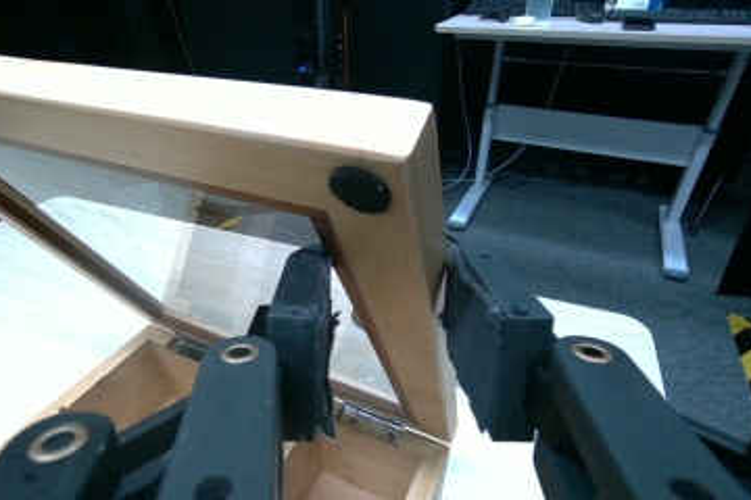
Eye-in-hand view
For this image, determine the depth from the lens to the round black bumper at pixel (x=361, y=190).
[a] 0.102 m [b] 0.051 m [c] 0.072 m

[c] 0.072 m

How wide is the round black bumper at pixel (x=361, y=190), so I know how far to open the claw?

0.011 m

